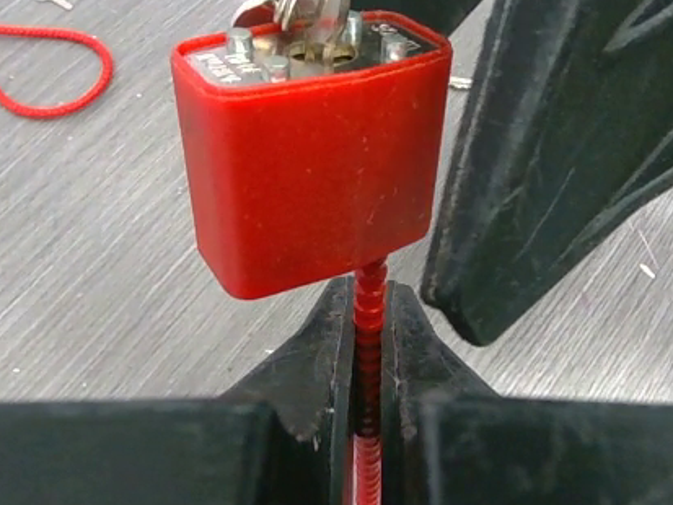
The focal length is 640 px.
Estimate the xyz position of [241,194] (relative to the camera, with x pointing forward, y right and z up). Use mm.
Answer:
(75, -11, 7)

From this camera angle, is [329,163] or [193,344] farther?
[193,344]

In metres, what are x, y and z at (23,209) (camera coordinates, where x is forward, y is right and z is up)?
(0.350, -0.167, 0.023)

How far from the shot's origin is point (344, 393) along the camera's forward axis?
87 millimetres

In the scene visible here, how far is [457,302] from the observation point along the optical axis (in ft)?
0.237

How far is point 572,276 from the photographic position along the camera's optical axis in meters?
0.305

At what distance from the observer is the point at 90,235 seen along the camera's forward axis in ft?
1.114

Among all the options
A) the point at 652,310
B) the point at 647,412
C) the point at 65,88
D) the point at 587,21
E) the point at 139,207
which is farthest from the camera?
the point at 65,88

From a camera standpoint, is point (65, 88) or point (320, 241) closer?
point (320, 241)

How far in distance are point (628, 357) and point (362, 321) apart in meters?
0.223

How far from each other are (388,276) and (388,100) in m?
0.242

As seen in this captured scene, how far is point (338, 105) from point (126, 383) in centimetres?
26.4

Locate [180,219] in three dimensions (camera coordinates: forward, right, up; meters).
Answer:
(0.339, -0.081, 0.018)

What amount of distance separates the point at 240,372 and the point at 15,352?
0.111 metres

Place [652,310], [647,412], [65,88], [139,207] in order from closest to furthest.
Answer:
[647,412] < [652,310] < [139,207] < [65,88]

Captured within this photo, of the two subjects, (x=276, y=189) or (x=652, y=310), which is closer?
(x=276, y=189)

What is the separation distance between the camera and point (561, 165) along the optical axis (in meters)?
0.069

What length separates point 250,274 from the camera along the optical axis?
8.3cm

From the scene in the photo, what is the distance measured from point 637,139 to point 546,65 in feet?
0.077

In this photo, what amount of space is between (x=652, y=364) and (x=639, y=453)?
0.936ft

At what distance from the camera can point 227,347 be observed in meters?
0.308

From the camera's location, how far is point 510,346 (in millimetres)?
294

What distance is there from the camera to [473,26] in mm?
372
